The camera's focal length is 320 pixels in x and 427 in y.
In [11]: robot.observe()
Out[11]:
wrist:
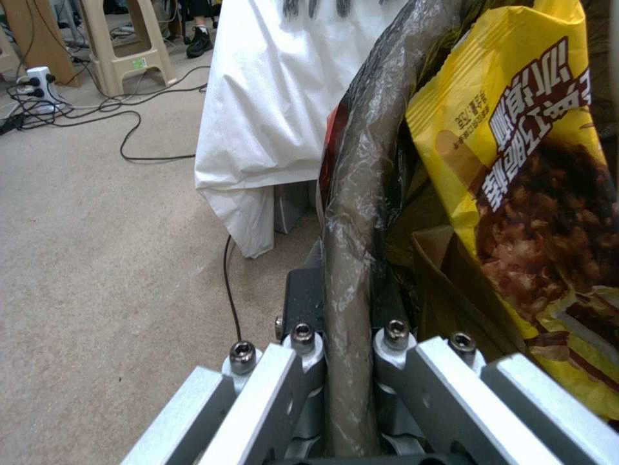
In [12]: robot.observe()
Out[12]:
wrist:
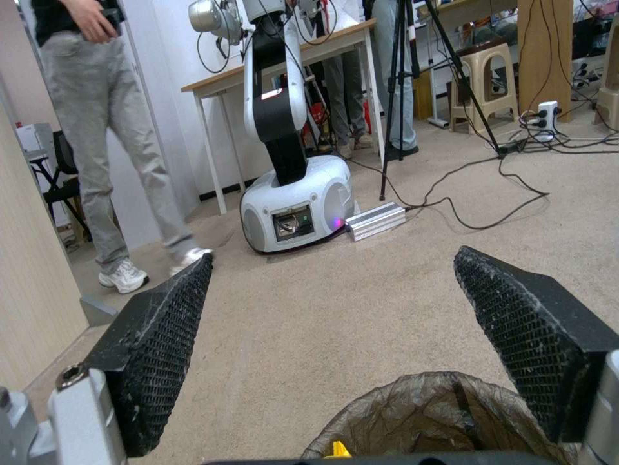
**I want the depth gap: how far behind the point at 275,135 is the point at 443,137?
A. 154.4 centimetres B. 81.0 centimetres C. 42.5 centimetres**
B. 81.0 centimetres

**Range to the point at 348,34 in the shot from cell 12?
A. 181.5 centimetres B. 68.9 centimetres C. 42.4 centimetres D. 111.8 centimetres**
A. 181.5 centimetres

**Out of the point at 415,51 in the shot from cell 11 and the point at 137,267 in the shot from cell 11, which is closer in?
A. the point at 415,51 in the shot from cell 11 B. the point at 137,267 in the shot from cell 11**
A. the point at 415,51 in the shot from cell 11

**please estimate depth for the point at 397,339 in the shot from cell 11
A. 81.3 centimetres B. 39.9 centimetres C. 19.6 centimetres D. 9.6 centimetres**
D. 9.6 centimetres

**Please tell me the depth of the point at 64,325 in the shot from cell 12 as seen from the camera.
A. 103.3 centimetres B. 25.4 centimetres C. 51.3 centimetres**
A. 103.3 centimetres

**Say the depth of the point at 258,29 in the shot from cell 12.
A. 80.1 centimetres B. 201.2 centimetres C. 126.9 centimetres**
C. 126.9 centimetres

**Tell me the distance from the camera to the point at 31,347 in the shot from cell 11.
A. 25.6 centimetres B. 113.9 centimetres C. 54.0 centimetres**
C. 54.0 centimetres

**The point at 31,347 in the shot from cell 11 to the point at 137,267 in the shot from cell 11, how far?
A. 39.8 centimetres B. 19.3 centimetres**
B. 19.3 centimetres

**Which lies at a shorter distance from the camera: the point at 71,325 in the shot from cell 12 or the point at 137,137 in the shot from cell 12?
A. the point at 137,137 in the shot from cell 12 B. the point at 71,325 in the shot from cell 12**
B. the point at 71,325 in the shot from cell 12

